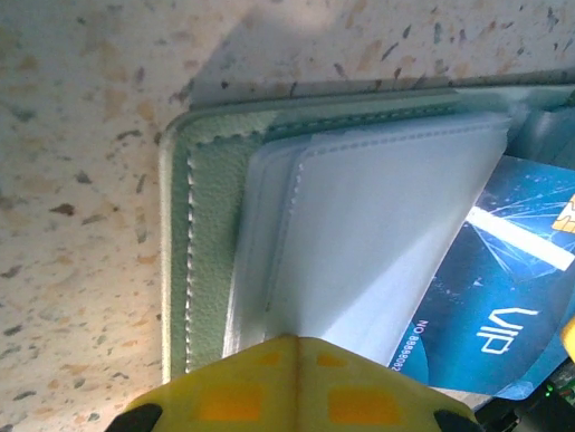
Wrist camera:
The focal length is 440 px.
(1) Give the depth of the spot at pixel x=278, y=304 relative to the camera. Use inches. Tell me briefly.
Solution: The spot at pixel x=278, y=304 sits about 3.4 inches away.
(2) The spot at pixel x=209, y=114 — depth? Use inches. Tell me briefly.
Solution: The depth is 2.3 inches.
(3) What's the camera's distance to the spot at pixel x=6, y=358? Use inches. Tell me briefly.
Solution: Depth: 2.6 inches.
